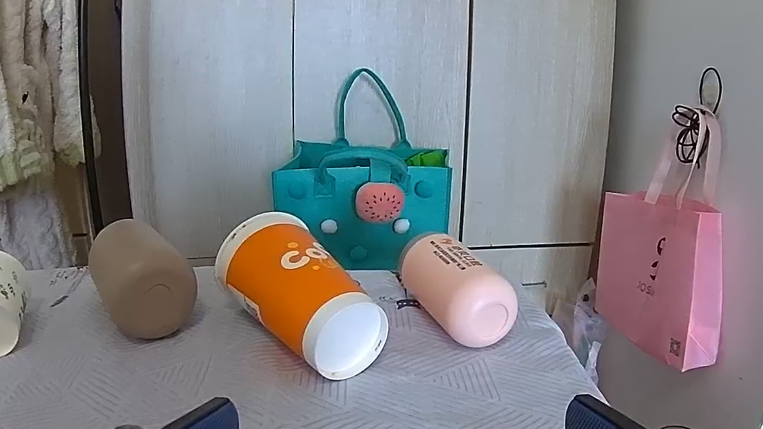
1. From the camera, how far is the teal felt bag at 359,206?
Roughly 31.9 in from the viewpoint.
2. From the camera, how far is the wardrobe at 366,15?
Roughly 35.1 in from the viewpoint.
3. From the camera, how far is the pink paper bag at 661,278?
Roughly 31.4 in from the viewpoint.
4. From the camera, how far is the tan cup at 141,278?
Roughly 13.5 in from the viewpoint.
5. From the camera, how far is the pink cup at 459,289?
Roughly 14.6 in from the viewpoint.
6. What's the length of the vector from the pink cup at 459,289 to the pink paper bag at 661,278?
Looks like 23.2 in.
